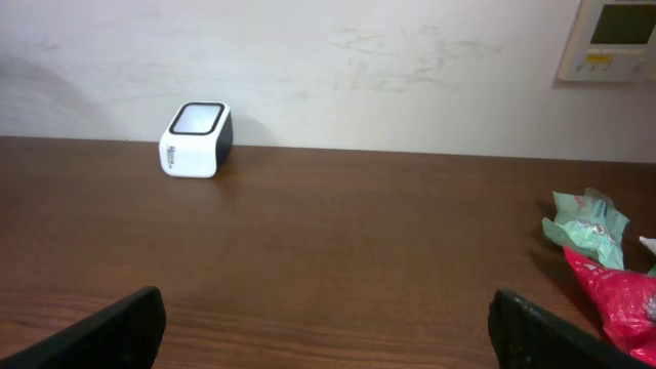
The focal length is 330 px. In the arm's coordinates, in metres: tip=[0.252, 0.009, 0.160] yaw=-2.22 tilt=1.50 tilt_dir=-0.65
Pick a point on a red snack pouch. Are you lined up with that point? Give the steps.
Red snack pouch: pixel (620, 290)
Where the gripper would land, going straight down: below the picture
Offset right in the picture ≈ 0.249 m
Offset up in the picture ≈ 0.139 m
Picture right, in the arm's axes = (cos(yaw), sin(yaw)) = (cos(-2.22), sin(-2.22)) = (-0.605, -0.797)
Picture up, in the arm's axes = (-sin(yaw), cos(yaw)) = (0.797, -0.605)
Move = offset right * picture right + offset up * picture up = 0.249 * (-0.605, -0.797) + 0.139 * (0.797, -0.605) = (-0.040, -0.283) m
Target = tip + move = (0.252, 0.009) + (-0.040, -0.283) = (0.212, -0.274) m
Distance to move = sqrt((-0.040)^2 + (-0.283)^2) = 0.286 m
Lined up (within 0.02 m)? 0.286 >= 0.02, so no
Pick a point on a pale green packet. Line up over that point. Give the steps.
Pale green packet: pixel (586, 227)
Where the gripper would land, going straight down: below the picture
Offset right in the picture ≈ 0.278 m
Offset up in the picture ≈ 0.223 m
Picture right, in the arm's axes = (cos(yaw), sin(yaw)) = (cos(-2.22), sin(-2.22)) = (-0.605, -0.797)
Picture up, in the arm's axes = (-sin(yaw), cos(yaw)) = (0.797, -0.605)
Move = offset right * picture right + offset up * picture up = 0.278 * (-0.605, -0.797) + 0.223 * (0.797, -0.605) = (0.010, -0.356) m
Target = tip + move = (0.252, 0.009) + (0.010, -0.356) = (0.262, -0.347) m
Distance to move = sqrt(0.010^2 + (-0.356)^2) = 0.356 m
Lined up before moving (within 0.02 m)? 0.356 >= 0.02, so no
